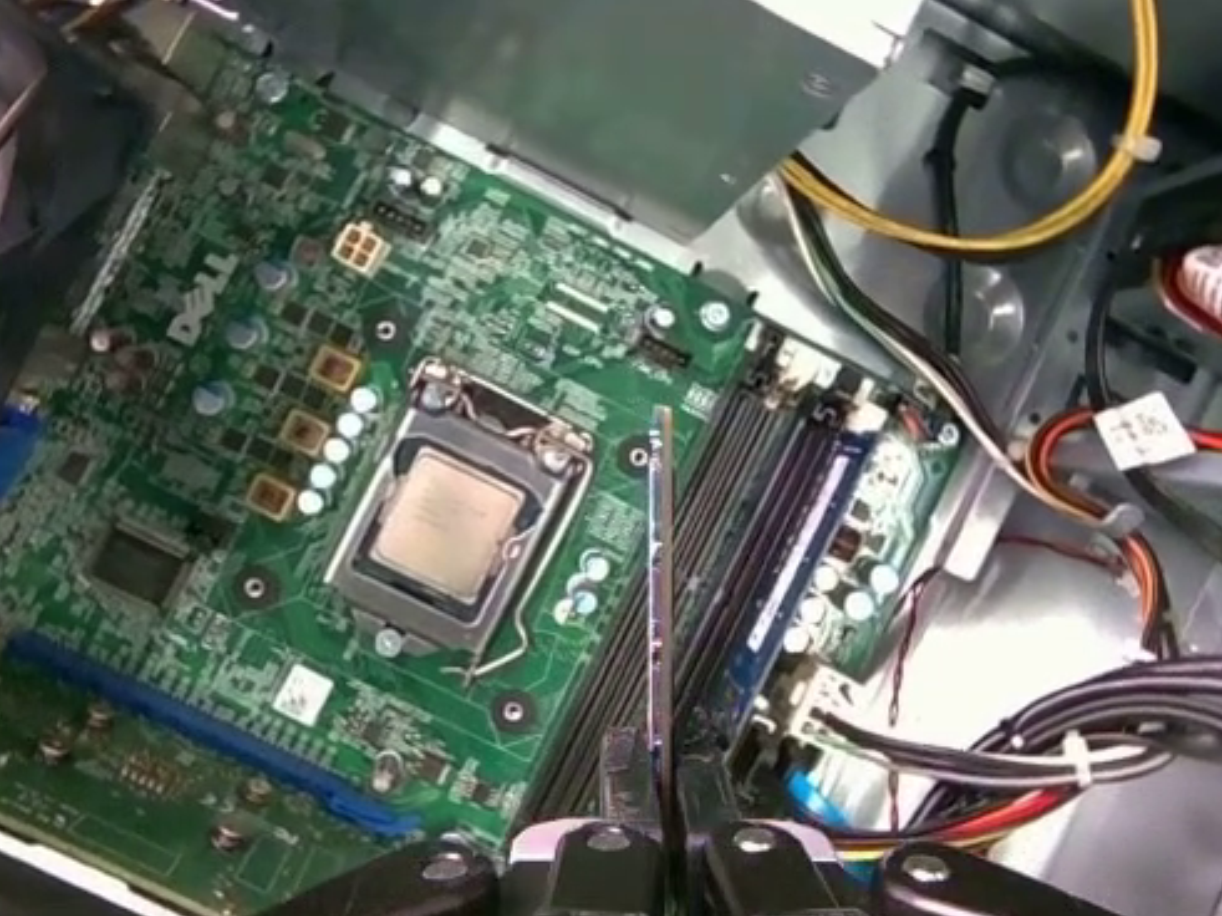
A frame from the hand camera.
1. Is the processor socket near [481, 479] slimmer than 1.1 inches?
No.
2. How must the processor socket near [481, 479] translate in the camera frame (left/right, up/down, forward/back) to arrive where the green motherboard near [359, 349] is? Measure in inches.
Left by 1.3 inches / up by 1.3 inches / forward by 0.1 inches.
